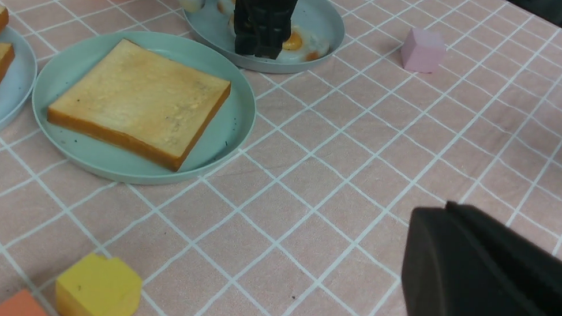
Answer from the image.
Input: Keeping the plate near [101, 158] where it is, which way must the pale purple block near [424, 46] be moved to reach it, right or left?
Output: Left
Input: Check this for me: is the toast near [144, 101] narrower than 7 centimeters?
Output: No
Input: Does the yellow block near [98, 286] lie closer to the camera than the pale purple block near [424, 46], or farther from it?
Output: Closer
